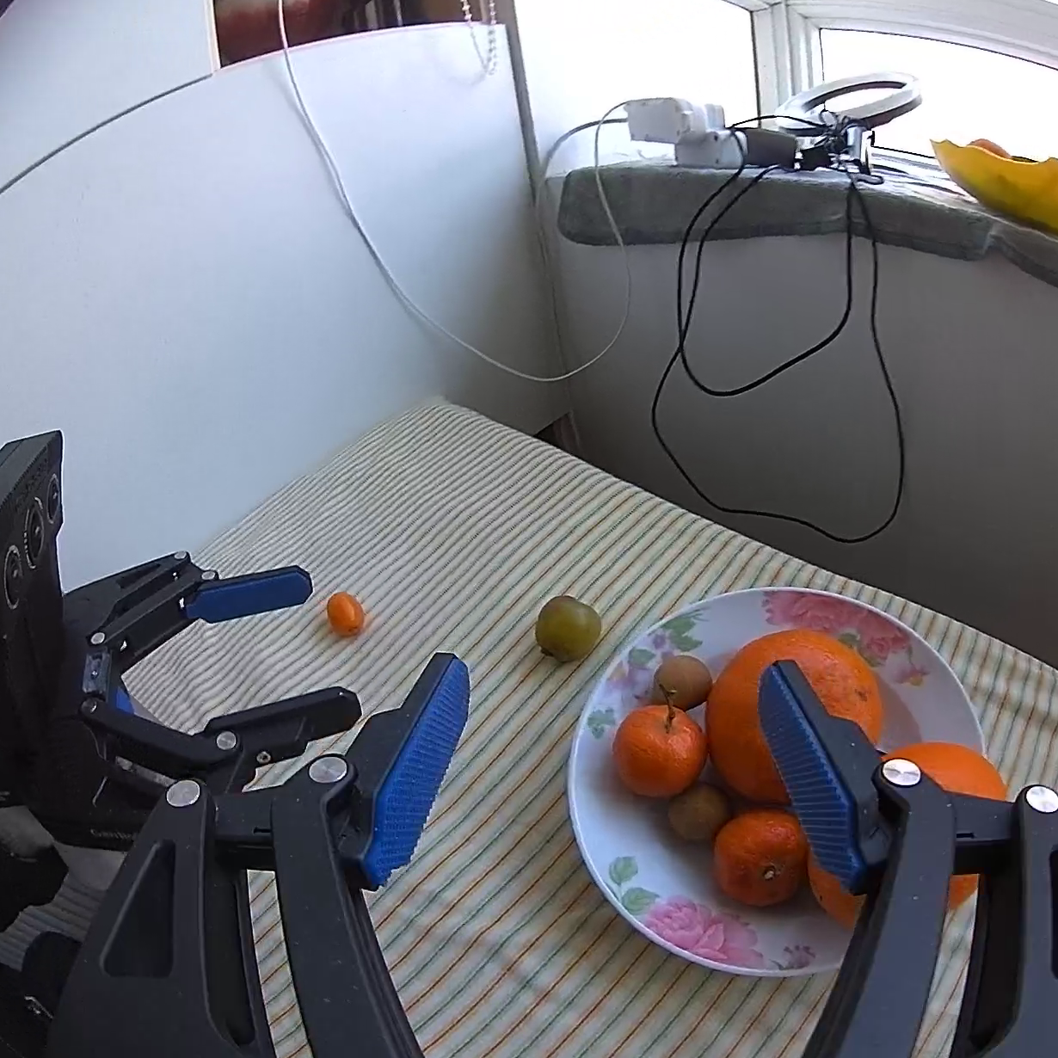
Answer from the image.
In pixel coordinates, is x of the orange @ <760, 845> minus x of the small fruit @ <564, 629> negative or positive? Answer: positive
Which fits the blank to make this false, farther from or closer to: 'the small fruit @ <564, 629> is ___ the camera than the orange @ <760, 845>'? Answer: closer to
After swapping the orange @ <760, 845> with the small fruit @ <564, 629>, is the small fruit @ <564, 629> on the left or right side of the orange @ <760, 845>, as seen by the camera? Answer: right
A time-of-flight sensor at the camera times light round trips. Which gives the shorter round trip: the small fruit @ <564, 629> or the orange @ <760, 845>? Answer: the orange
